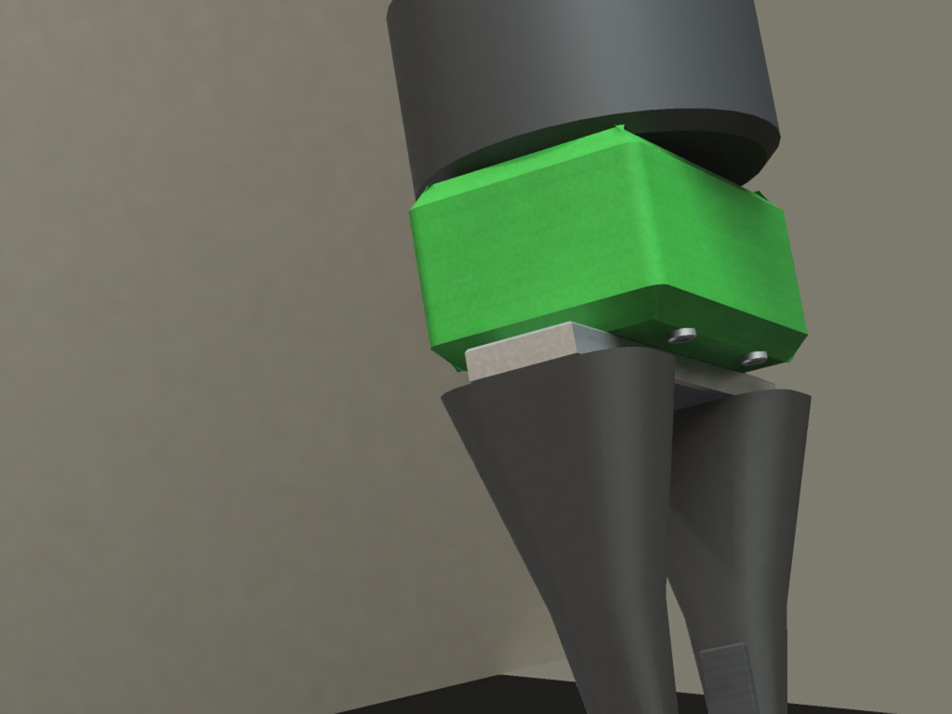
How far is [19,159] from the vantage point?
13.929 feet

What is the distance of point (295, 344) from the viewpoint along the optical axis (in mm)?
4885

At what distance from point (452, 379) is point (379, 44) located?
79.9cm

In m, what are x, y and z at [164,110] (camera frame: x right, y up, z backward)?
(-0.604, 0.478, -4.525)

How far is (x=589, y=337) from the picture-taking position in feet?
1.261

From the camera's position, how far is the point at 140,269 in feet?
14.800

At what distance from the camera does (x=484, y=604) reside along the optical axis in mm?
5495

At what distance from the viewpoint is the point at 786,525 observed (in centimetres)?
43.9

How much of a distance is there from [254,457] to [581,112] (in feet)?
14.590

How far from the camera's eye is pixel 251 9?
4696 millimetres

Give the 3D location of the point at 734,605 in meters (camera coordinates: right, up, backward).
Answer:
(0.048, -0.046, -0.431)

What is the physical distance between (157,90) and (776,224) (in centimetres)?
414.6

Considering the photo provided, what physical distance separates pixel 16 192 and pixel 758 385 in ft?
12.824

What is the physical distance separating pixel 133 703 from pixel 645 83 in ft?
14.152

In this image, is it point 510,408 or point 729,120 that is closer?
point 510,408

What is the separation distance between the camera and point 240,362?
4.756m

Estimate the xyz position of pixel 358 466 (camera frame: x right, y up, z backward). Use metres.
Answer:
(-0.256, -0.238, -5.083)

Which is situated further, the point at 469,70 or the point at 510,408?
the point at 469,70

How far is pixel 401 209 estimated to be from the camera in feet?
16.816

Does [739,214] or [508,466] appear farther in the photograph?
[739,214]

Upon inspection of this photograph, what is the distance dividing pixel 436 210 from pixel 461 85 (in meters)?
0.023
